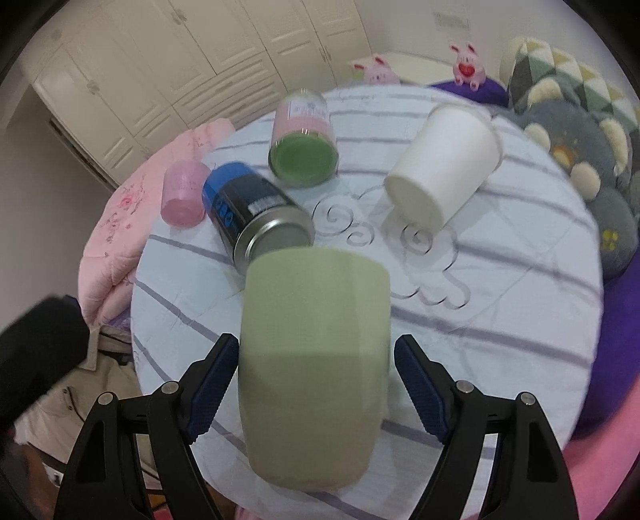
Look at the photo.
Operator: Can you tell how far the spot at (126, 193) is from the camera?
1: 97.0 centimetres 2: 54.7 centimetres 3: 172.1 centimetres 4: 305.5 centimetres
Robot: 1
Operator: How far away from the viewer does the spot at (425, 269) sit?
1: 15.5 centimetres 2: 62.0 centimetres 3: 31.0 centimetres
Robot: 1
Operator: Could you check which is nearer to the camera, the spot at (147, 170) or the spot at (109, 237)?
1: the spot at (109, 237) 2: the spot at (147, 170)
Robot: 1
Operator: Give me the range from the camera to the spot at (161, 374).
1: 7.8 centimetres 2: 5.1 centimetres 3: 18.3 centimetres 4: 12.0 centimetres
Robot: 3
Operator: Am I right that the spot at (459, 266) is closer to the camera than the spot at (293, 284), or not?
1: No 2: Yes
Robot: 1
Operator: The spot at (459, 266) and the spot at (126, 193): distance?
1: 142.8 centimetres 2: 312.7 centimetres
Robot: 1
